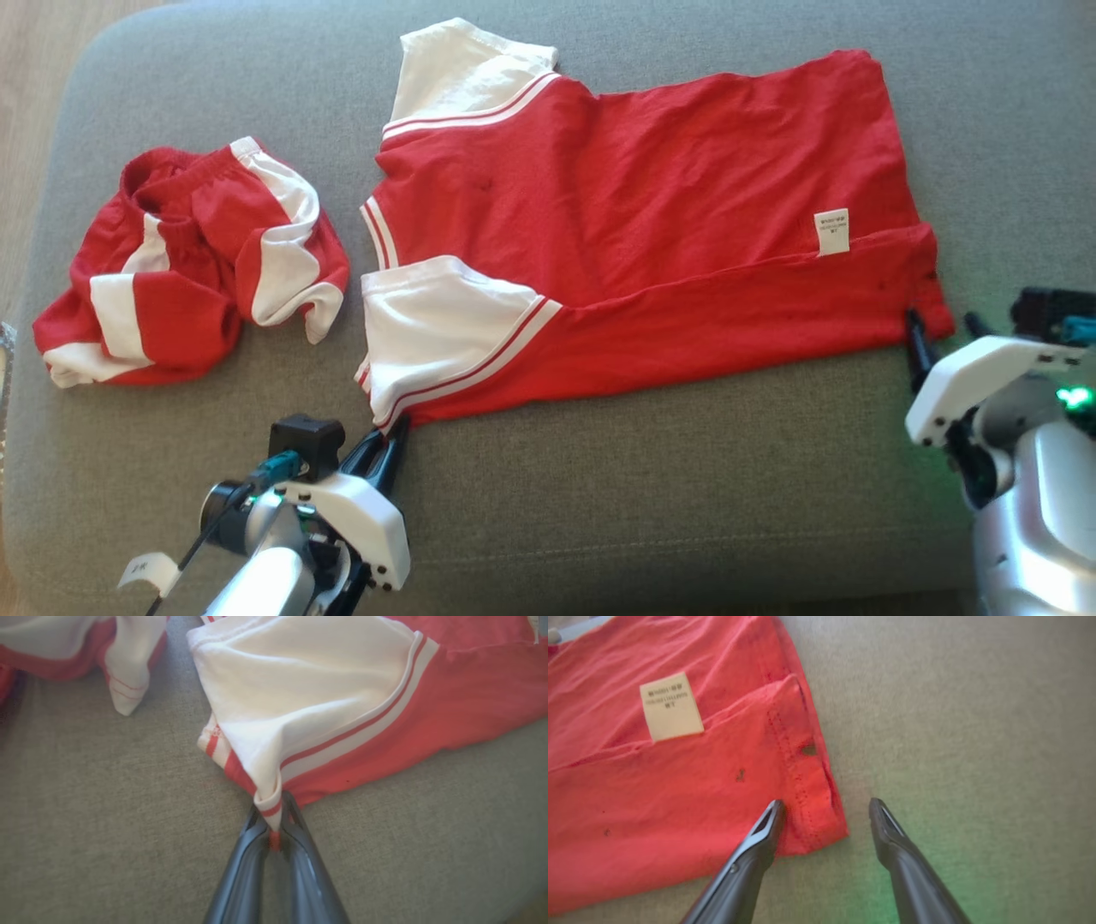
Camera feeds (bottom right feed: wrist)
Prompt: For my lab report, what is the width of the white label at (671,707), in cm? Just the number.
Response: 2.9

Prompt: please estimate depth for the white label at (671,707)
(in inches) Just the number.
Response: 4.5

